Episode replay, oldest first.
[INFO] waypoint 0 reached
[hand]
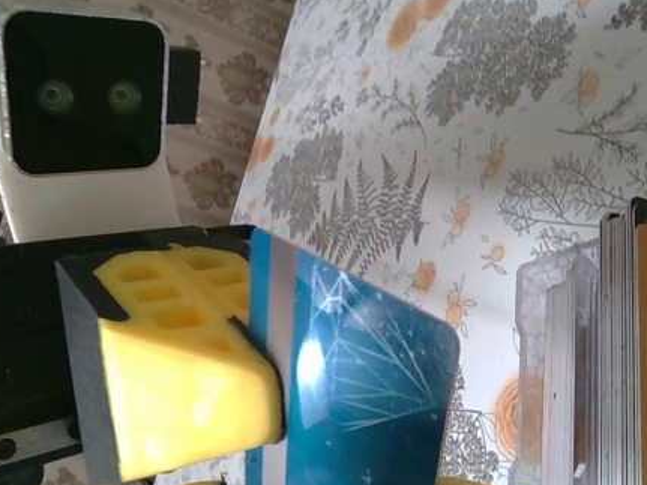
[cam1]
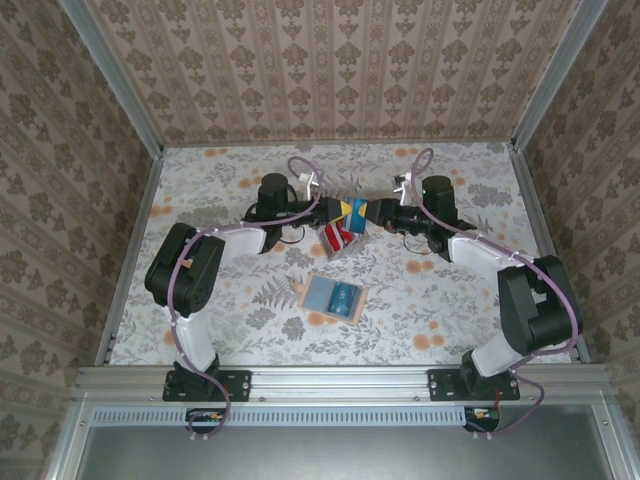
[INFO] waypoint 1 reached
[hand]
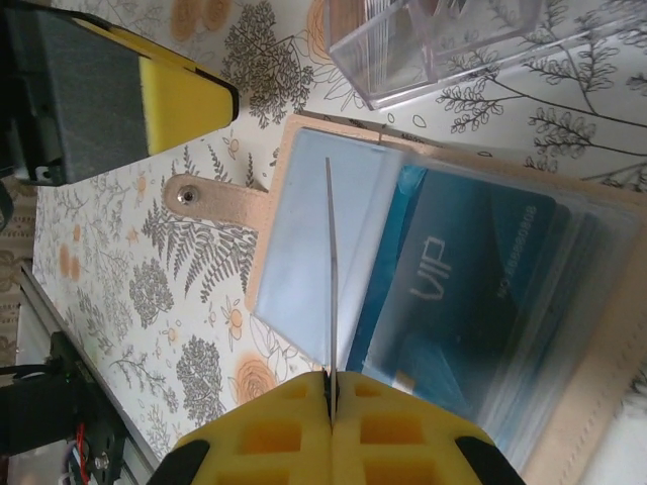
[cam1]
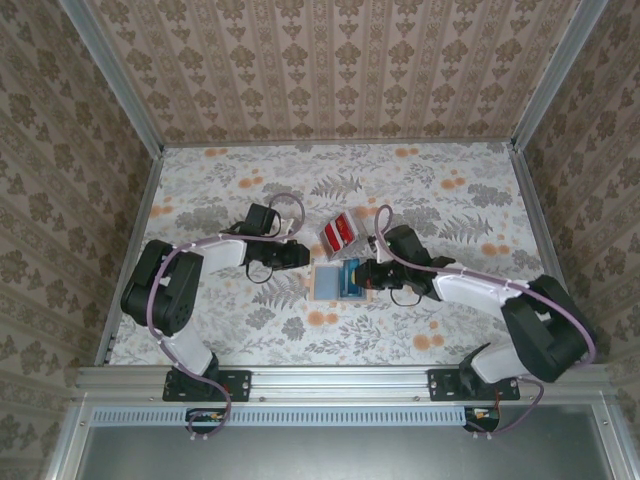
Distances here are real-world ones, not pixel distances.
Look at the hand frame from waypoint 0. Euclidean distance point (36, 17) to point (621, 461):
7.0 inches
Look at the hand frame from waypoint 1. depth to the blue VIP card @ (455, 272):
4.8 inches
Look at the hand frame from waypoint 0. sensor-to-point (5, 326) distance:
6.0 inches
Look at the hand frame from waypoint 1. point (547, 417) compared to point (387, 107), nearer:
point (547, 417)
